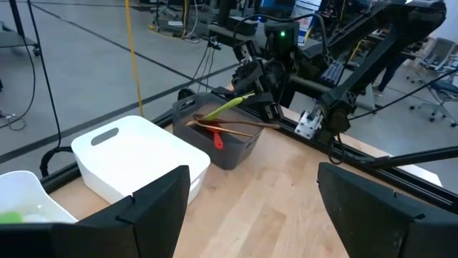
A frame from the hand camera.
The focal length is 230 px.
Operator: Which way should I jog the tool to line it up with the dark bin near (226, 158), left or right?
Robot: The side of the gripper that the dark bin near (226, 158) is on is the left.
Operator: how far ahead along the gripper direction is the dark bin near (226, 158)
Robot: Depth-wise, along the approach, the dark bin near (226, 158) lies in front of the fingers by 335 millimetres.
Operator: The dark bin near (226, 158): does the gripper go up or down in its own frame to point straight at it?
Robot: In the gripper's own frame, pointing straight at the dark bin near (226, 158) requires the gripper to move down.
